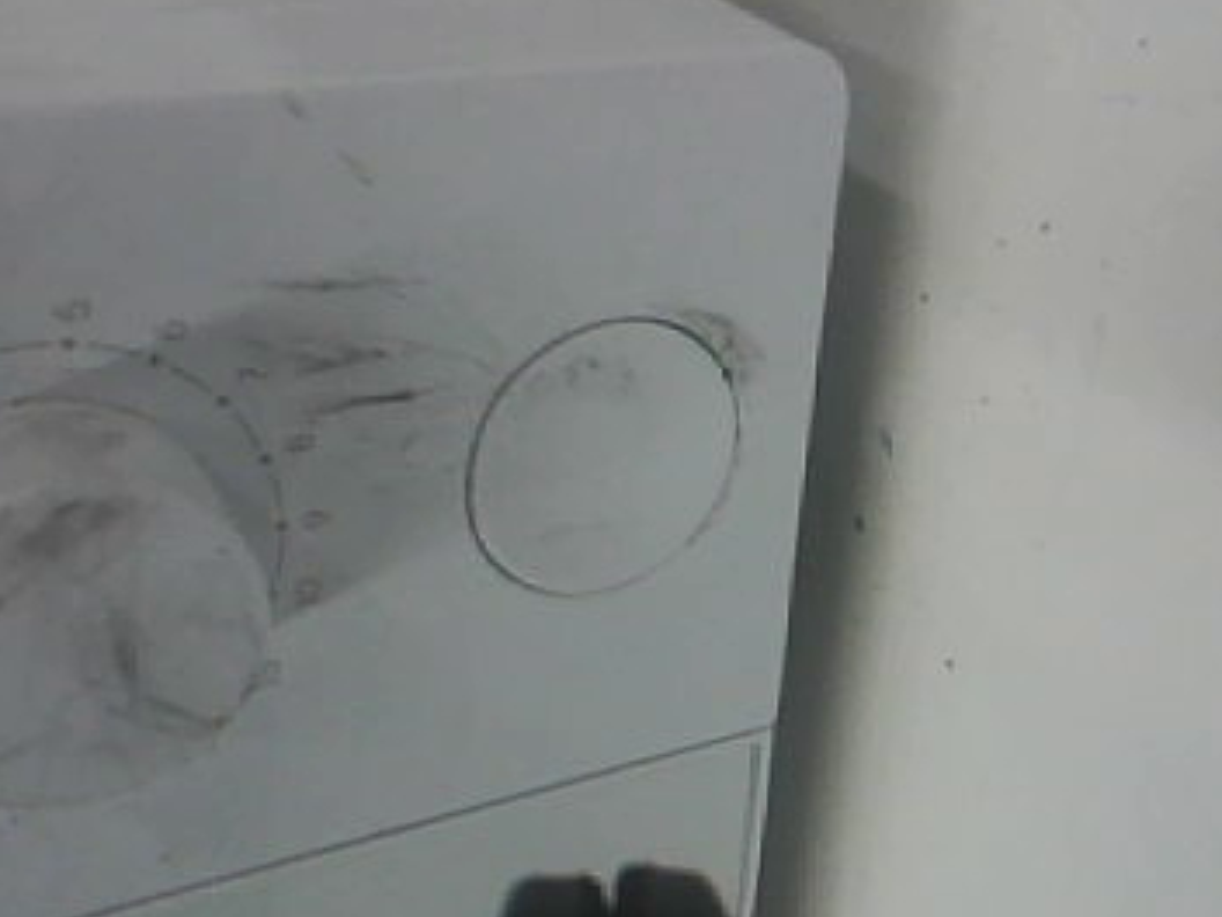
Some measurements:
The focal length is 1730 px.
Question: For a 2 centimetres opening, is the round button narrow enough? Reply YES or NO.
Answer: NO

